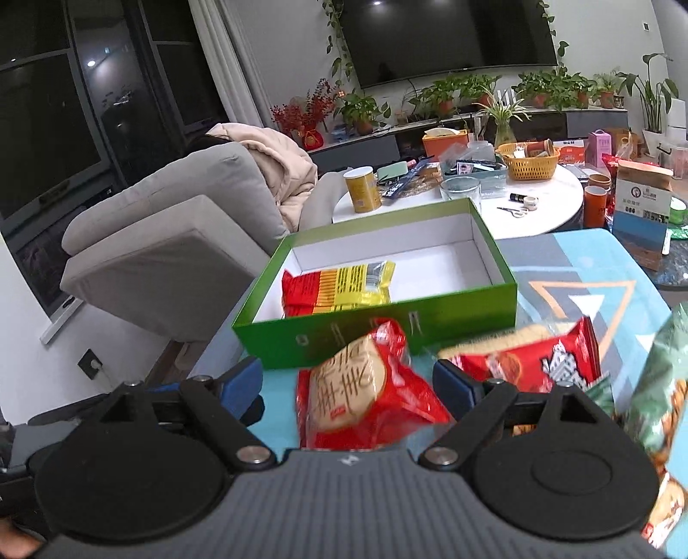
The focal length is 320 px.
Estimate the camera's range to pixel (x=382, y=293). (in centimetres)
32.9cm, roughly.
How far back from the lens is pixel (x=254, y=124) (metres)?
2.030m from the camera.
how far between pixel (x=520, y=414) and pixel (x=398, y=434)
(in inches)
My estimate is 5.0in.
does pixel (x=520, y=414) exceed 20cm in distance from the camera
no
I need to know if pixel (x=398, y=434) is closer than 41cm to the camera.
yes
